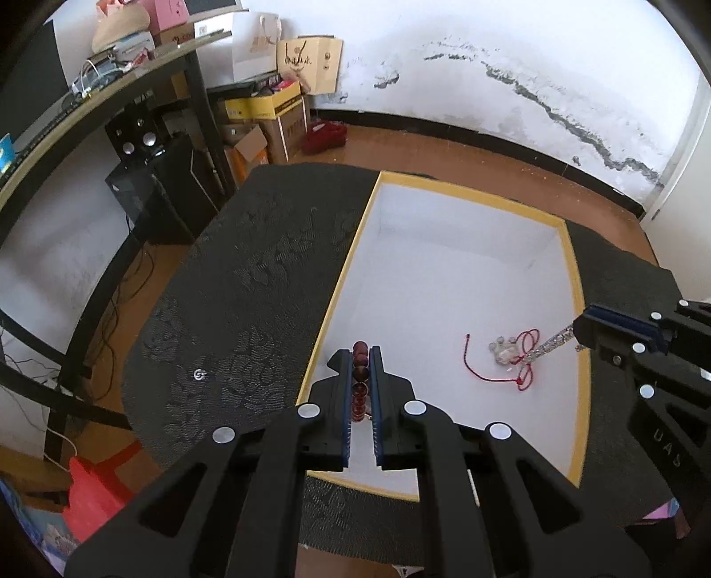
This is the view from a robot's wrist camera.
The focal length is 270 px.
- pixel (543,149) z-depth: 118 cm
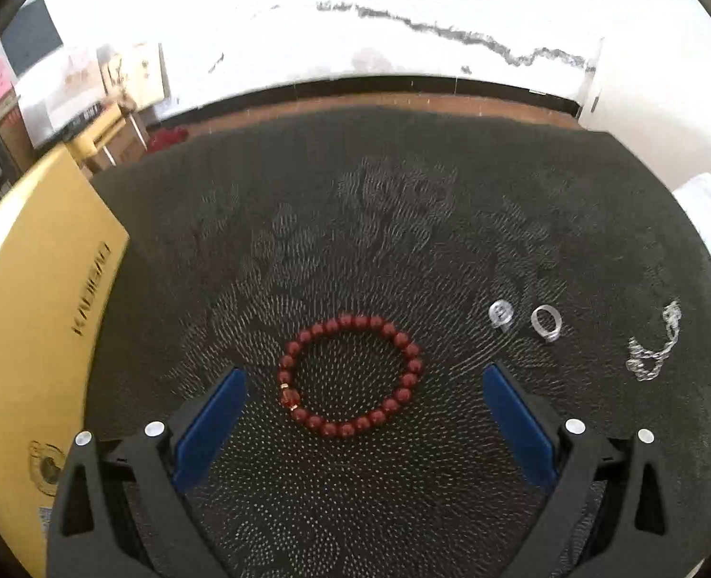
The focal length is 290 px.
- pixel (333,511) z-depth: 11 cm
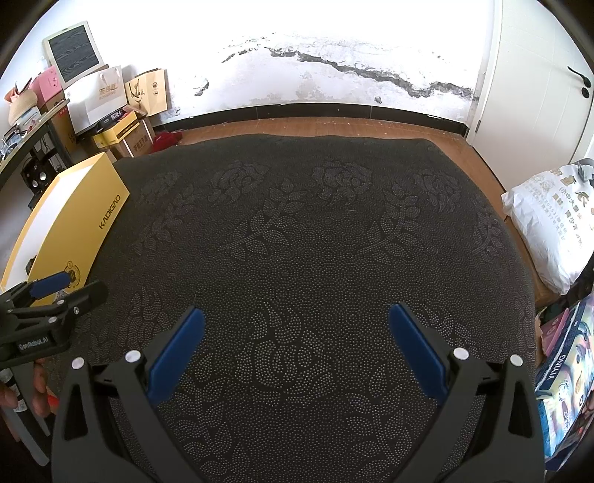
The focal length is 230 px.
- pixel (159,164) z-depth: 40 cm
